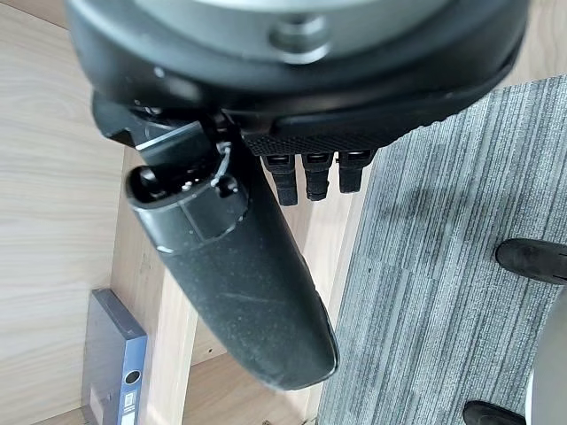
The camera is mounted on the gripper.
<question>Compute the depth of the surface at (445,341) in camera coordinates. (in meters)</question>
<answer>The camera sees the surface at (445,341) at a depth of 0.562m.</answer>
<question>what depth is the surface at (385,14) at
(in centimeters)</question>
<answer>The surface at (385,14) sits 4.0cm from the camera.</answer>
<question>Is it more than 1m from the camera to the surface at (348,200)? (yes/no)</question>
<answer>No</answer>
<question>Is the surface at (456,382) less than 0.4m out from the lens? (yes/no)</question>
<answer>No</answer>
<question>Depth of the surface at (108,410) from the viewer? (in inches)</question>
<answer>In camera coordinates, the surface at (108,410) has a depth of 18.5in.</answer>
